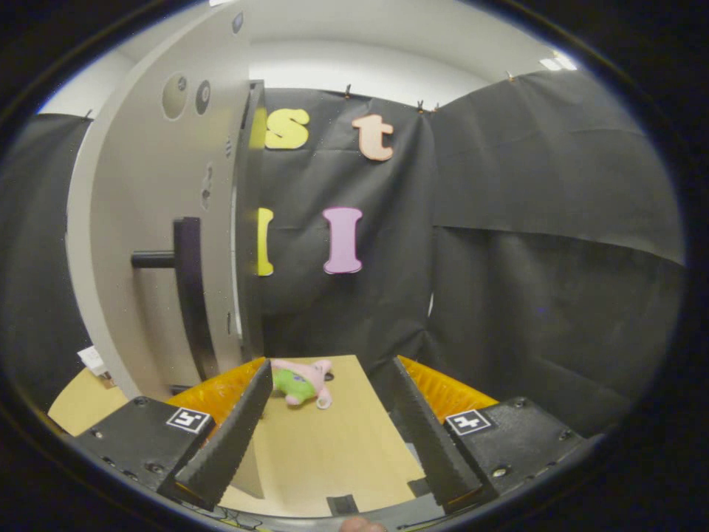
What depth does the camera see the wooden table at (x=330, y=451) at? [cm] It's 39.7 cm away.
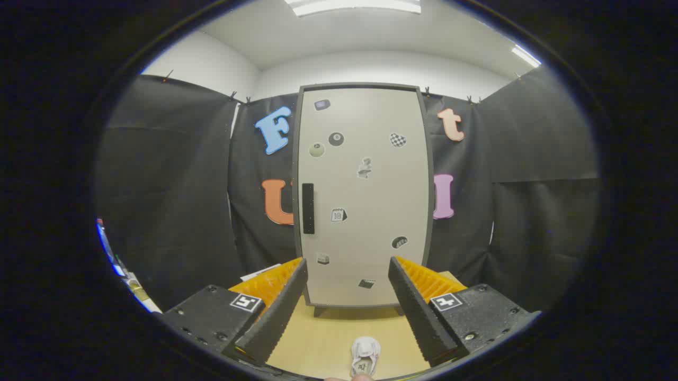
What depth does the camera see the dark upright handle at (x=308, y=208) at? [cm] It's 43.0 cm away.
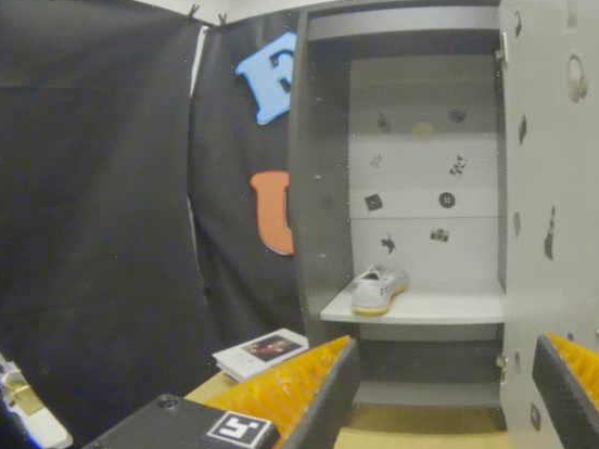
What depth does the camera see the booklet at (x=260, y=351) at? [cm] It's 85.6 cm away.
